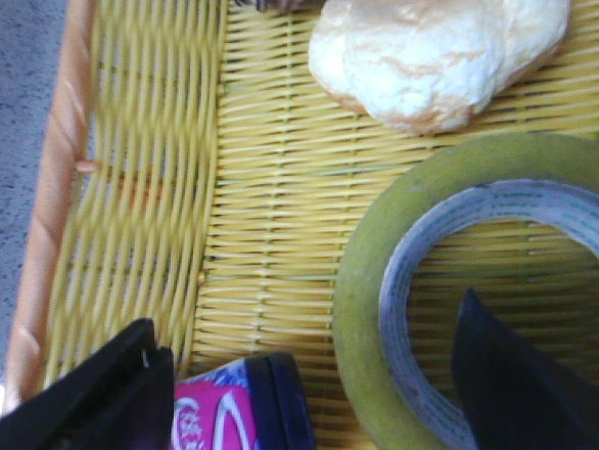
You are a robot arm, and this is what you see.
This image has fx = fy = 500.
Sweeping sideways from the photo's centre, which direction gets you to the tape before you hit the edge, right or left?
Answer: right
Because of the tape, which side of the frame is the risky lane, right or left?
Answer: right
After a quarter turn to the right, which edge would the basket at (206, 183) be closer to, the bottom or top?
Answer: top
